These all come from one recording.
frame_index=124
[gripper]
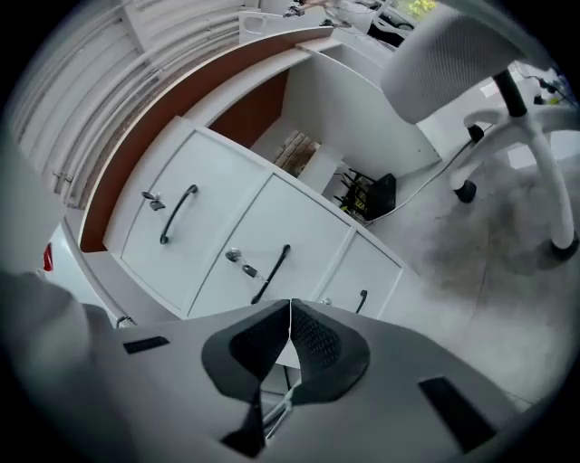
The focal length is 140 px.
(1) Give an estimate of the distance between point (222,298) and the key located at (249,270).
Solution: 7.7 cm
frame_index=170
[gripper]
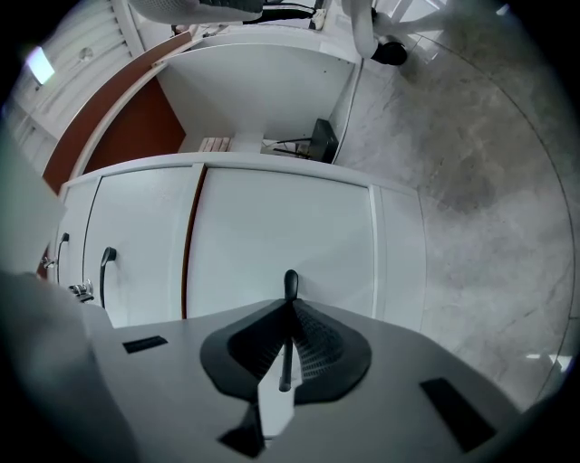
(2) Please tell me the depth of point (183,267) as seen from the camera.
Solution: 8.6 cm
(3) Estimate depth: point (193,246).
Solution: 9.2 cm
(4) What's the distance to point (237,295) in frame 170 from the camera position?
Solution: 9.3 cm
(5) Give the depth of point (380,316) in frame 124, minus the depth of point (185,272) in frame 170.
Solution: 17.2 cm
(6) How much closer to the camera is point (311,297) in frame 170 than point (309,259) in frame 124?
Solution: 11.9 cm
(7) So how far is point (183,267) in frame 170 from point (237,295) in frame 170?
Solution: 4.7 cm
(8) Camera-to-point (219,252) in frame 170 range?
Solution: 9.5 cm
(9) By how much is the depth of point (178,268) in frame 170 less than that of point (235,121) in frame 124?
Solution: 28.3 cm
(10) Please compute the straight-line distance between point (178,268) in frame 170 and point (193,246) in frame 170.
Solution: 2.0 cm
